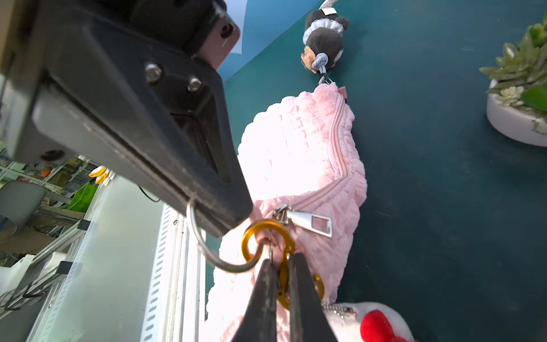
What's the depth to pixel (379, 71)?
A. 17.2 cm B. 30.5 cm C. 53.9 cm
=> B
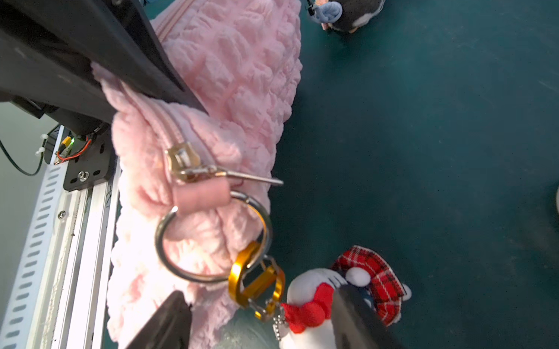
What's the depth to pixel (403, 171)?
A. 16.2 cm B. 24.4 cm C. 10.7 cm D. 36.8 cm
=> B
